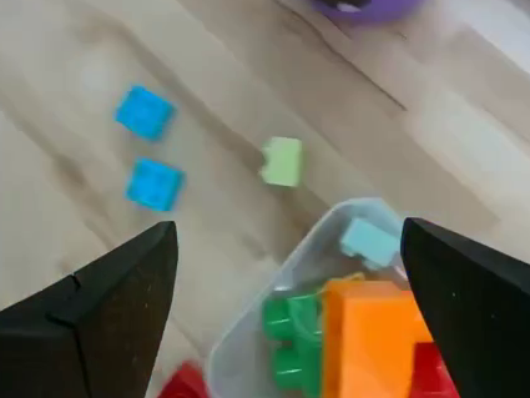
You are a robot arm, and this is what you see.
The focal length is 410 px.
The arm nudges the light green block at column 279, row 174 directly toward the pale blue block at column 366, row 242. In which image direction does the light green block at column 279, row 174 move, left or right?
right
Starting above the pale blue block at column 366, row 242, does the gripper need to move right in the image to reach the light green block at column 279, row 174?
no
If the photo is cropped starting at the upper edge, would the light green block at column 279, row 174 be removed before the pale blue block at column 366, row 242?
yes
